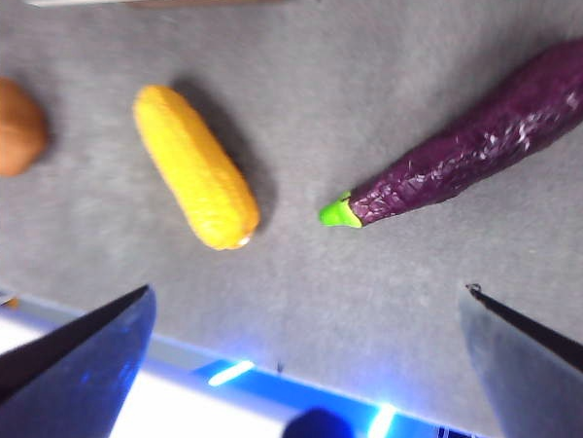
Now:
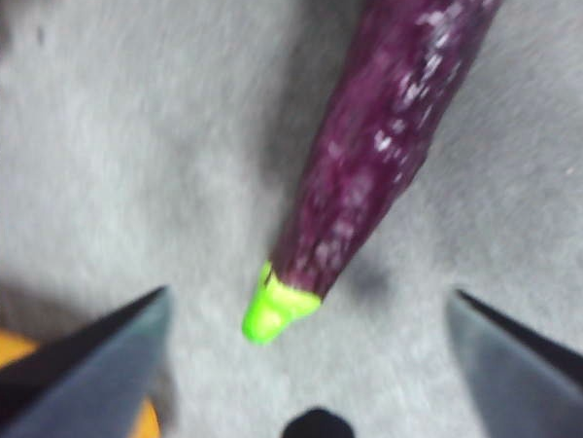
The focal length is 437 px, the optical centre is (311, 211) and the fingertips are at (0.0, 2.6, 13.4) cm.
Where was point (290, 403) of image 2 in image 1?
[318, 261]
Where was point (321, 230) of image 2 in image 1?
[383, 193]
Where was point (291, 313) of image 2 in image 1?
[344, 221]
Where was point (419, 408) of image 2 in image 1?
[375, 305]
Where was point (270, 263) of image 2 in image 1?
[350, 193]
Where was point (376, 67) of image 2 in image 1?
[455, 140]
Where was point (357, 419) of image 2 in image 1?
[343, 289]
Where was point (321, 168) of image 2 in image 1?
[399, 168]
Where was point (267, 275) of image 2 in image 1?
[345, 197]
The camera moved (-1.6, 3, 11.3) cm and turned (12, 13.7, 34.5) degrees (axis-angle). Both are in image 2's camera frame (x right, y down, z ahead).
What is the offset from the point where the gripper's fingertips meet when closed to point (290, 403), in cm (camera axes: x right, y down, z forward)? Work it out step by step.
In image 1: (318, 261)
Lens distortion: small
With the camera's turn undone = (318, 261) rotated by (-12, -13.7, -34.5) degrees = (273, 372)
Disparity in y = 372 - 403 = -31 px
Pixels from centre = 372 - 211 = 161 px
Depth = (focal length * move down - pixels from centre * move ahead) / disparity = (437 * 3 - 161 * 11.3) / (-31) = (1311 - 1819.3) / (-31) = -508.3 / (-31) = 16.4 cm
Right of the camera = (x - centre x) * depth / focal length = (290 - 311) * 16.4 / 437 = -0.8 cm
Down from the camera = (y - centre y) * depth / focal length = (403 - 211) * 16.4 / 437 = 7.2 cm
From the fingertips = (right, down, depth) - fingertips = (-0.8, 7.2, 16.4) - (0.0, 2.6, 13.4) = (-0.8, 4.6, 3.0) cm
Between the fingers? no
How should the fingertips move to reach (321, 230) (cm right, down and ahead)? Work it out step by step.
In image 1: (383, 193)
Lens distortion: small
With the camera's turn undone = (383, 193) rotated by (-12, -13.7, -34.5) degrees = (288, 273)
Disparity in y = 273 - 230 = 43 px
Pixels from centre = 273 - 211 = 62 px
Depth = (focal length * move down - pixels from centre * move ahead) / disparity = (437 * 3 - 62 * 11.3) / 43 = (1311 - 700.6) / 43 = 610.4 / 43 = 14.2 cm
Right of the camera = (x - centre x) * depth / focal length = (321 - 311) * 14.2 / 437 = 0.3 cm
Down from the camera = (y - centre y) * depth / focal length = (230 - 211) * 14.2 / 437 = 0.6 cm
From the fingertips = (right, down, depth) - fingertips = (0.3, 0.6, 14.2) - (0.0, 2.6, 13.4) = (0.3, -2.0, 0.8) cm
Between the fingers? maybe
